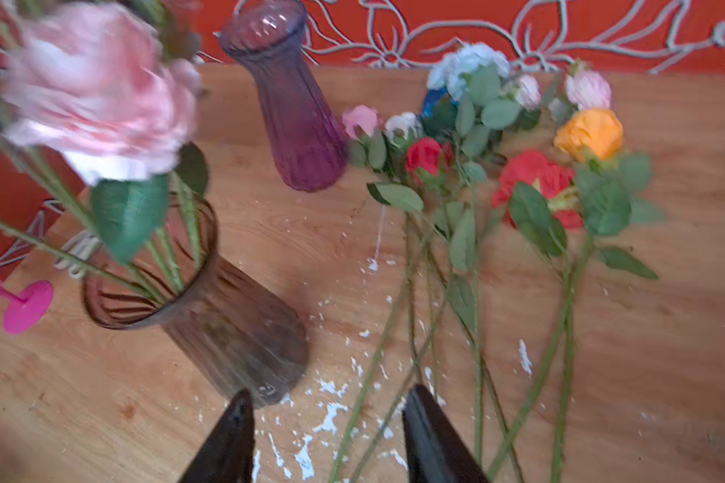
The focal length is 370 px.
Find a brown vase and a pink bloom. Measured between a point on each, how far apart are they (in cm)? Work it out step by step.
Brown vase: pixel (229, 322), depth: about 28.8 cm
Pink bloom: pixel (107, 106), depth: about 14.5 cm
Gap across the image: about 12.6 cm
Depth gap = 28.8 - 14.5 = 14.3 cm
Distance = sqrt(gap across the image^2 + depth gap^2) = sqrt(12.6^2 + 14.3^2) = 19.1 cm
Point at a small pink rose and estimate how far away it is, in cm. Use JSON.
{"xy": [586, 85], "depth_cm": 45.1}
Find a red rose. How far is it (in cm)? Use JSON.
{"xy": [530, 168], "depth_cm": 41.5}
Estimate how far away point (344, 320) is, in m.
0.413
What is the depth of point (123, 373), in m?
0.440
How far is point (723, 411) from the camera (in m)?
0.293
